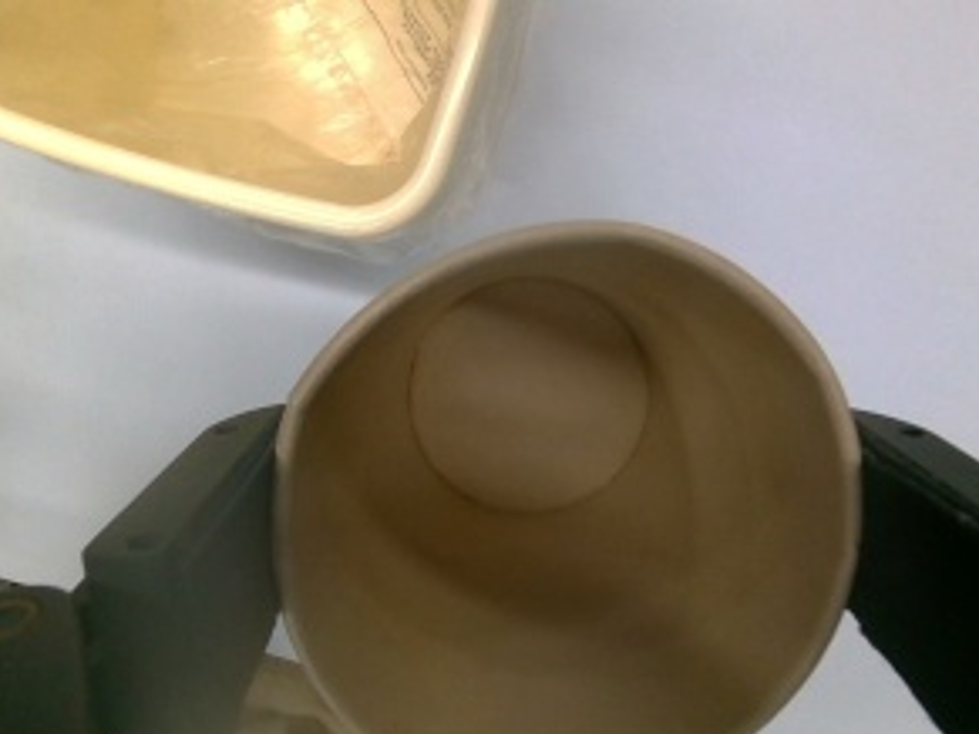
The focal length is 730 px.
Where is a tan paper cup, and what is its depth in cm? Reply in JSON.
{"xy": [566, 442], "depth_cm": 15.8}
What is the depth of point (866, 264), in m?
0.35
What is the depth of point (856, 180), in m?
0.34
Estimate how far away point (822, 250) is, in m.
0.35
